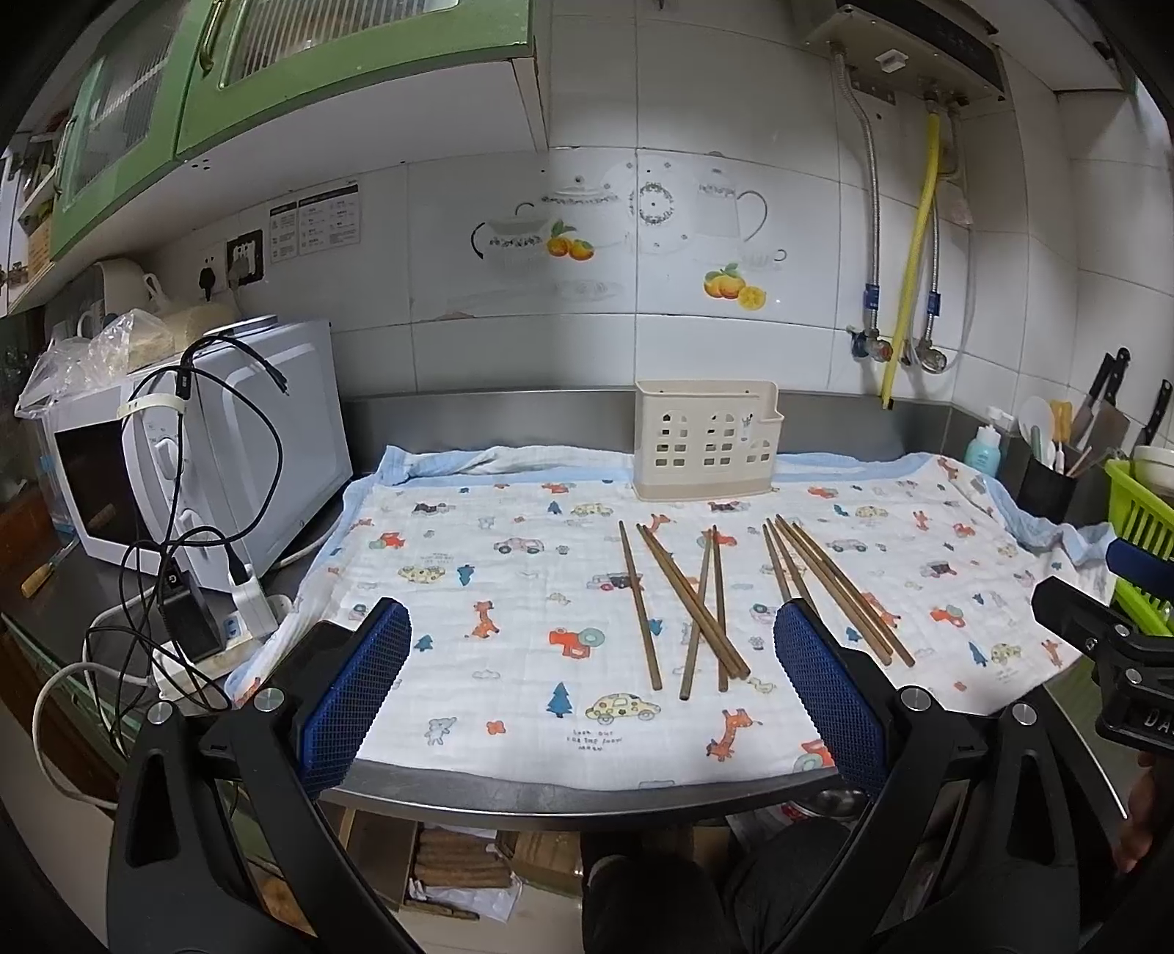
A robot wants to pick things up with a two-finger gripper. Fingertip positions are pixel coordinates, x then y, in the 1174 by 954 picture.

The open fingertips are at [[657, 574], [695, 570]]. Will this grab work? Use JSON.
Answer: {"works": false, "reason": "off_balance"}

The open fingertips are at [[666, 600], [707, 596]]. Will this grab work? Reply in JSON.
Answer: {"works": true}

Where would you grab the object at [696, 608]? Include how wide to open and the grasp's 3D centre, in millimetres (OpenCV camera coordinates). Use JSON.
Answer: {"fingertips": [[674, 619], [724, 608]], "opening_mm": 49, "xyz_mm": [95, 123, 379]}

